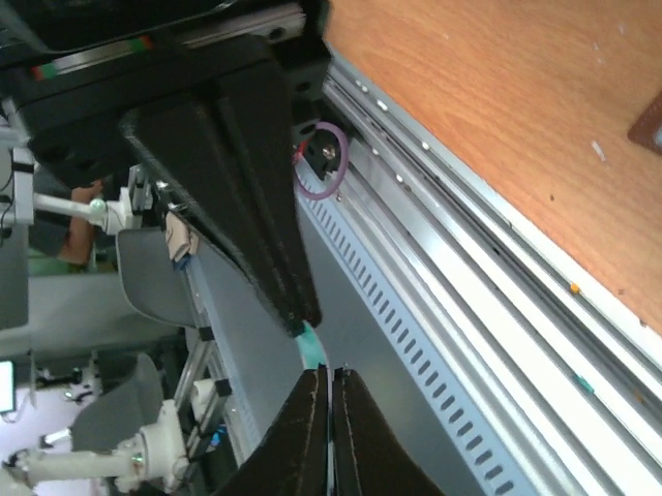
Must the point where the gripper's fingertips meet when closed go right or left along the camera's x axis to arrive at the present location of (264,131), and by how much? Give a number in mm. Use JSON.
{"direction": "left", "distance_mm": 18}

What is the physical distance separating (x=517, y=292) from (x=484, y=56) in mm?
171

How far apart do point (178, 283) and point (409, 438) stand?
0.741m

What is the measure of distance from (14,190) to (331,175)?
0.666 metres

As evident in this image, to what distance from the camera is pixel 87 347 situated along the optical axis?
10.041 feet

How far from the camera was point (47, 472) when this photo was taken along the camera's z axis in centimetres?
80.4

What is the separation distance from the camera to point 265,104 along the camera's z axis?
114 mm

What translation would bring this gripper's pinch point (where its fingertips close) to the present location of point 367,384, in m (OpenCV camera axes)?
(0.039, 0.106, 0.310)

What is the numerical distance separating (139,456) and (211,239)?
35.96 inches

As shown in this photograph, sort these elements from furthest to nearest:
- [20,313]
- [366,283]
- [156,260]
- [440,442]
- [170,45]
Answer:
[156,260] > [20,313] > [366,283] > [440,442] > [170,45]

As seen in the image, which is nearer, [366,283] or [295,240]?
[295,240]

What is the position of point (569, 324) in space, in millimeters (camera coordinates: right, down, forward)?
(153, 51, 255)

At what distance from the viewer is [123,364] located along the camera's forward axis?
10.616 feet

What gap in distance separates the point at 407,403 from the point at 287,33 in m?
0.322

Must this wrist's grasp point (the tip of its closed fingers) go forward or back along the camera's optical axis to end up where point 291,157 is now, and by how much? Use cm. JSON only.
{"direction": "forward", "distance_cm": 2.2}

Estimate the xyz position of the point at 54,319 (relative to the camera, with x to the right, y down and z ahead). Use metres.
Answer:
(-1.956, 0.534, 2.876)

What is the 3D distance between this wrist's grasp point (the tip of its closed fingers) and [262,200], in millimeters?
54

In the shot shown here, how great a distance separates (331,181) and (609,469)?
326 mm

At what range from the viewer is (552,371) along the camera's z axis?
0.846ft

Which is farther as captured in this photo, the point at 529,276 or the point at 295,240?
the point at 529,276

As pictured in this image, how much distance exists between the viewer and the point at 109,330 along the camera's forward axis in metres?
3.095

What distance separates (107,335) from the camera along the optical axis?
3100mm

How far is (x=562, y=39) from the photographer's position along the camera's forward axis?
0.248 metres

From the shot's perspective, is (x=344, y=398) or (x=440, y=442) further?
(x=440, y=442)

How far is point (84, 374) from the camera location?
116.34 inches

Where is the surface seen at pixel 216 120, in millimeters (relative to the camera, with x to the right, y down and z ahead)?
(-31, -34, 111)

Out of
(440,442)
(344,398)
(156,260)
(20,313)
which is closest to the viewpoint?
(344,398)
